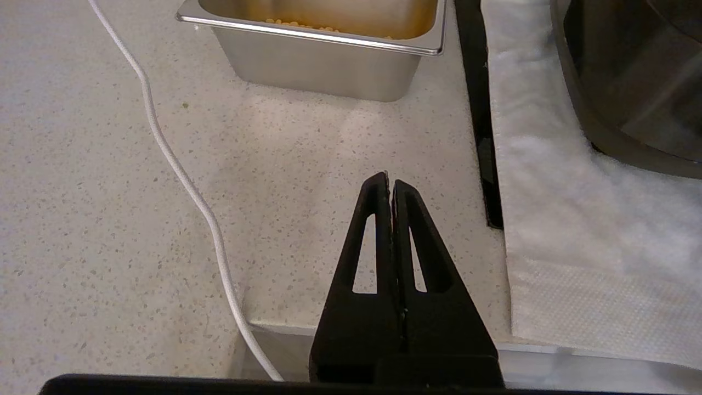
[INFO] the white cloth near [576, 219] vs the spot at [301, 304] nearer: the spot at [301, 304]
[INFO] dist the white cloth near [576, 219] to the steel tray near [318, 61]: 29.0 cm
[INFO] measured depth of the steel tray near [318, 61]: 35.2 cm
